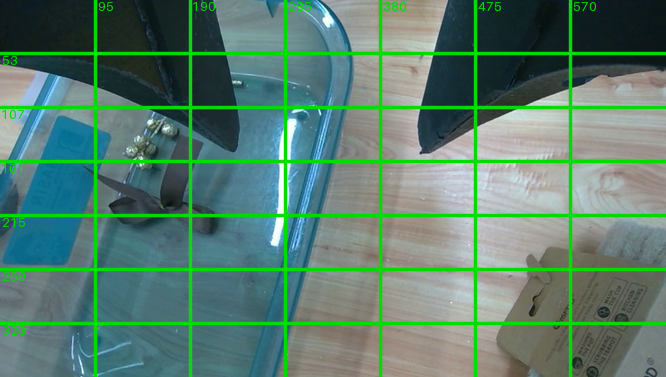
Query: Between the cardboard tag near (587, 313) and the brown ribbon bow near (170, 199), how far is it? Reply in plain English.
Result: Roughly 29.5 cm.
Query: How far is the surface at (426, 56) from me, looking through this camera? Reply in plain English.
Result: It's about 29.4 cm away.
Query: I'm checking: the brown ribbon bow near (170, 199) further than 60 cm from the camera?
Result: No.
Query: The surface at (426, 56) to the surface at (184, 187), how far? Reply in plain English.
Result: Approximately 23.3 cm.
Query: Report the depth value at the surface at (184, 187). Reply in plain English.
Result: Approximately 27.6 cm.
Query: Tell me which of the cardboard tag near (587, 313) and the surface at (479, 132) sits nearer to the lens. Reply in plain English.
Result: The closer one is the cardboard tag near (587, 313).
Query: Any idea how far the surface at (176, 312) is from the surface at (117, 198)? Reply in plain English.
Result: ~13.0 cm
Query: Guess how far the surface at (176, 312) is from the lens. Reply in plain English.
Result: I'd say 28.8 cm.
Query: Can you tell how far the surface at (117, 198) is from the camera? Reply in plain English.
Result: I'd estimate 33.1 cm.
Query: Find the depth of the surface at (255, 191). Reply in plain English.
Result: 29.9 cm, roughly.
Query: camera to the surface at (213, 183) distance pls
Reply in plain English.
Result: It's 31.1 cm away.
